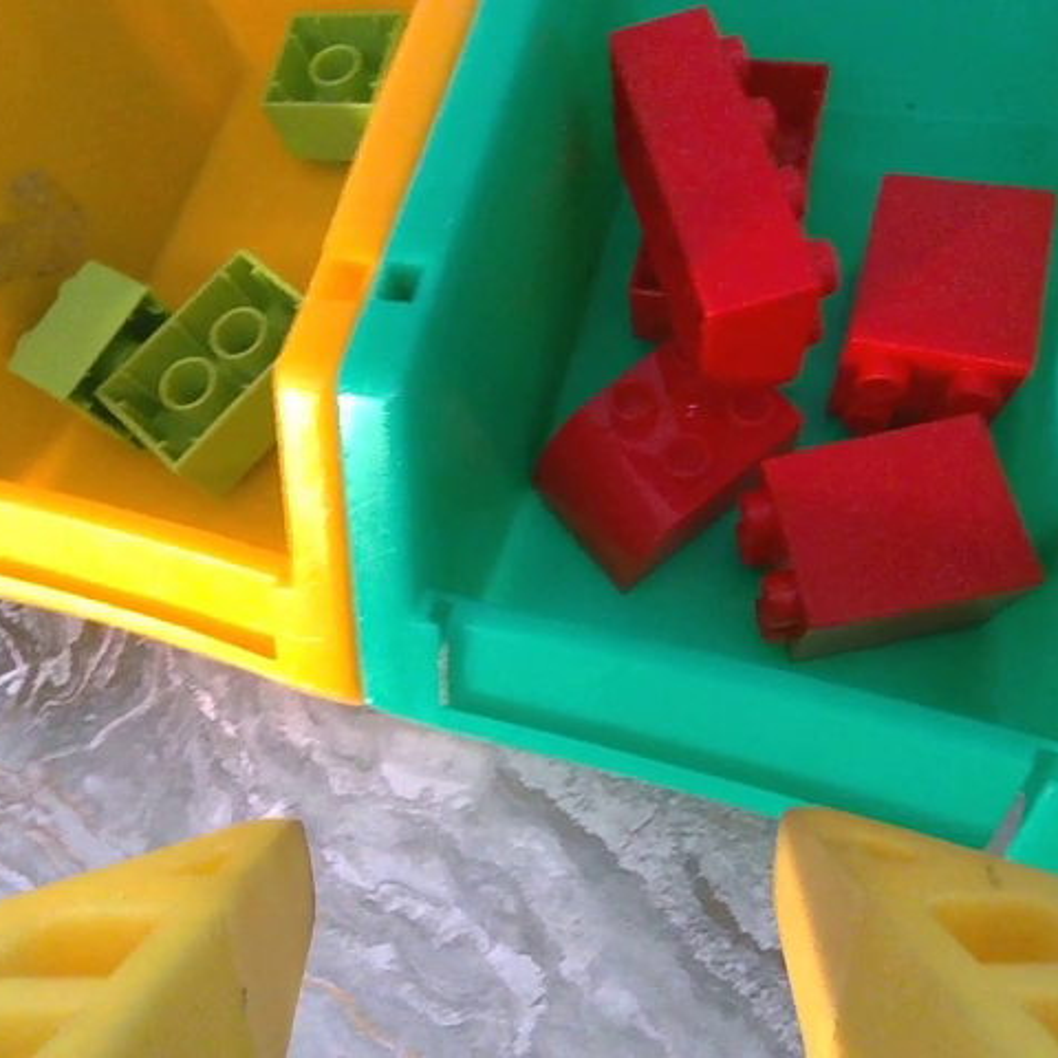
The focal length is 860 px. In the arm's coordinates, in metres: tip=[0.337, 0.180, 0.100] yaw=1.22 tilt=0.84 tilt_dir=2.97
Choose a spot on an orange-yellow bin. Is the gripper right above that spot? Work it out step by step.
Orange-yellow bin: at (18, 142)
Spot straight below the gripper: (624, 862)
Offset right in the image ≈ -0.118 m
Offset up in the image ≈ 0.148 m
Image right, in the arm's axes = (cos(yaw), sin(yaw)) = (cos(1.22), sin(1.22)) = (0.344, 0.939)
Image up, in the arm's axes = (-sin(yaw), cos(yaw)) = (-0.939, 0.344)
Move = offset right · image right + offset up · image up = -0.118 · (0.344, 0.939) + 0.148 · (-0.939, 0.344) = (-0.180, -0.060) m
Target = tip + move = (0.337, 0.180) + (-0.180, -0.060) = (0.157, 0.120) m
Length of the move = √((-0.180)² + (-0.060)²) = 0.190 m
Lined up (within 0.02 m)? 0.190 ≥ 0.02, so no
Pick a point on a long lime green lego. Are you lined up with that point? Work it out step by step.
Long lime green lego: at (333, 65)
Spot straight below the gripper: (624, 862)
Offset right in the image ≈ -0.060 m
Offset up in the image ≈ 0.191 m
Image right, in the arm's axes = (cos(yaw), sin(yaw)) = (cos(1.22), sin(1.22)) = (0.344, 0.939)
Image up, in the arm's axes = (-sin(yaw), cos(yaw)) = (-0.939, 0.344)
Move = offset right · image right + offset up · image up = -0.060 · (0.344, 0.939) + 0.191 · (-0.939, 0.344) = (-0.200, 0.009) m
Target = tip + move = (0.337, 0.180) + (-0.200, 0.009) = (0.137, 0.189) m
Length of the move = √((-0.200)² + 0.009²) = 0.200 m
Lined up (within 0.02 m)? 0.200 ≥ 0.02, so no
